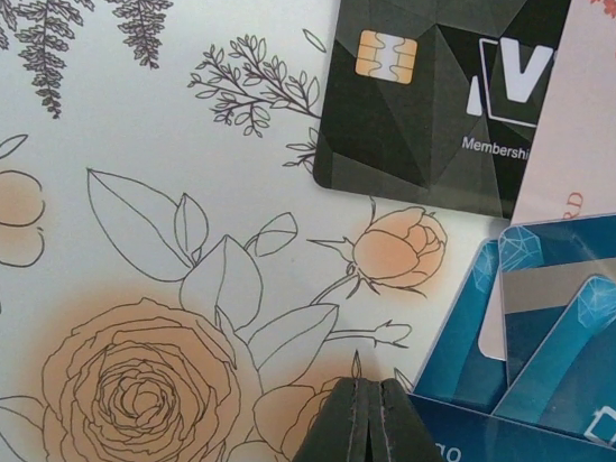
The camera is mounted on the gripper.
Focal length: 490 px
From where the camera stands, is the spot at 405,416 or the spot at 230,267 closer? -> The spot at 405,416
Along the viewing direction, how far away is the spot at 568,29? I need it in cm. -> About 9.1 centimetres
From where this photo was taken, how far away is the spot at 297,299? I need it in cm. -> About 9.6 centimetres
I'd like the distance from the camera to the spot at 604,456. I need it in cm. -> About 9.6 centimetres
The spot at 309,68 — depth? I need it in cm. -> About 9.3 centimetres
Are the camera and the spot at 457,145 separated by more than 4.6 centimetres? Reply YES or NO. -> YES
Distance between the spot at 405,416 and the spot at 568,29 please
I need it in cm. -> About 8.0 centimetres
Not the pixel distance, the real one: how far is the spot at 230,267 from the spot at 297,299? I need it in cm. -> About 1.4 centimetres
